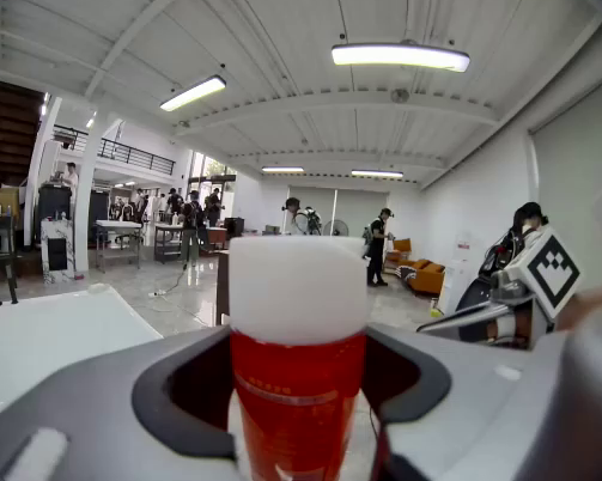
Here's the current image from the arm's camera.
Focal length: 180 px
the spot at x=188, y=117 depth from viewpoint ... 2.63 m.
distance between the spot at x=341, y=98 and the spot at x=188, y=117 ... 2.78 m.
the spot at x=266, y=190 range from camera ... 5.29 m.
depth offset the spot at x=348, y=157 relative to the spot at x=329, y=89 ... 1.91 m.
the spot at x=274, y=125 camera range ... 2.98 m.
more remote of the spot at x=341, y=98 and the spot at x=430, y=251 ... The spot at x=430, y=251.
